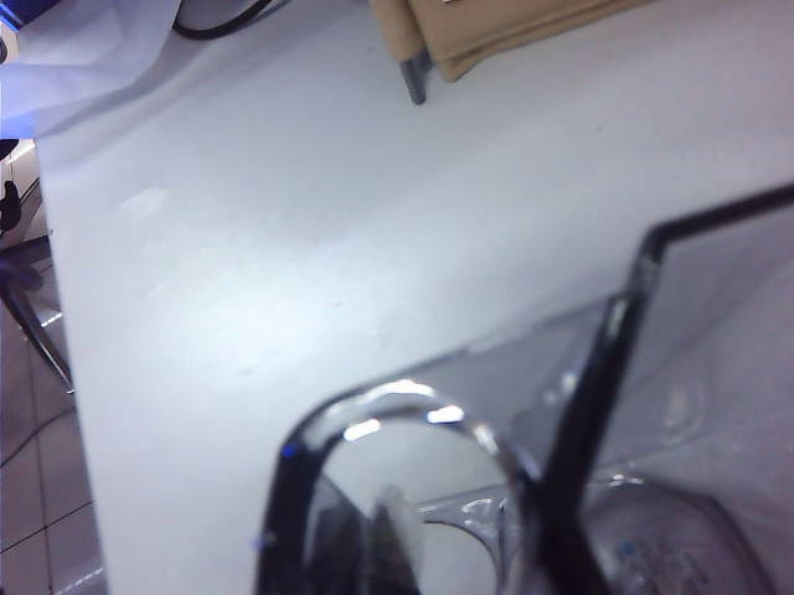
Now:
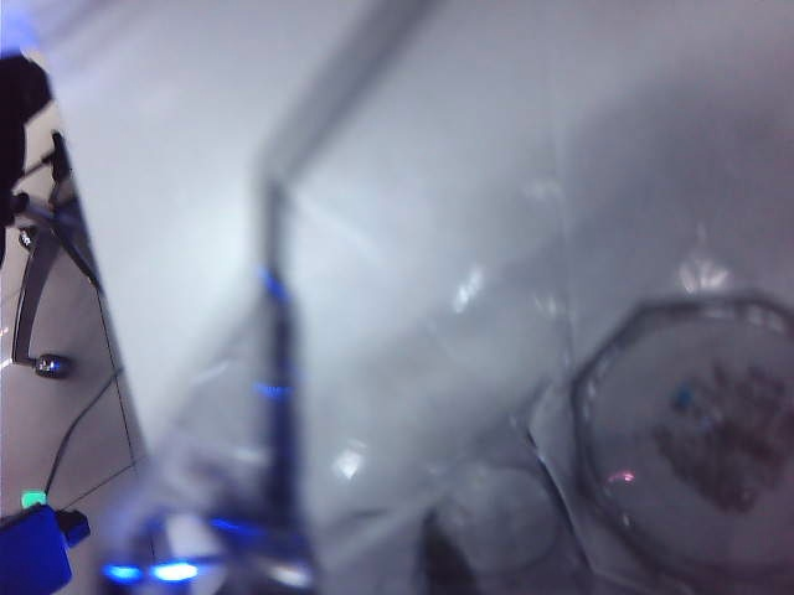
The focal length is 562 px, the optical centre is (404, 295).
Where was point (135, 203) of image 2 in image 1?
[107, 290]
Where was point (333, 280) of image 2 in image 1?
[288, 378]
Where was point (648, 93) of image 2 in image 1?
[554, 248]
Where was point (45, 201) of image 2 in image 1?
out of view
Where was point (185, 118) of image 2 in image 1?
[162, 216]
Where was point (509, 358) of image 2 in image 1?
[436, 460]
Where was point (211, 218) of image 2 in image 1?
[179, 311]
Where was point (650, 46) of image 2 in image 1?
[558, 211]
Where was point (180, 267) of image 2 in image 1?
[145, 353]
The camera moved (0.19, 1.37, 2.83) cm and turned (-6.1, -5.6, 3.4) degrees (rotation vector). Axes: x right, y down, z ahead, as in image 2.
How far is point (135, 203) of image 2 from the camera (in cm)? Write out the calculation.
In image 1: (107, 290)
Lens distortion: small
Without the rotation = (107, 290) rotated by (6.1, 5.6, -3.4) degrees = (171, 247)
Shift in y = 247 - 203 = 44 px
Pixels from centre = 247 - 295 = -48 px
Depth = (focal length · move down - pixels from centre · move ahead) / shift = (562 · 1.37 - (-48) · 2.83) / 44 = (769.94 - (-135.84)) / 44 = 905.78 / 44 = 20.6 cm
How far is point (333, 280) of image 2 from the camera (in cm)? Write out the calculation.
In image 1: (288, 378)
Lens distortion: small
Without the rotation = (288, 378) rotated by (6.1, 5.6, -3.4) degrees = (348, 322)
Shift in y = 322 - 280 = 42 px
Pixels from centre = 322 - 295 = 27 px
Depth = (focal length · move down - pixels from centre · move ahead) / shift = (562 · 1.37 - 27 · 2.83) / 42 = (769.94 - 76.41) / 42 = 693.53 / 42 = 16.5 cm
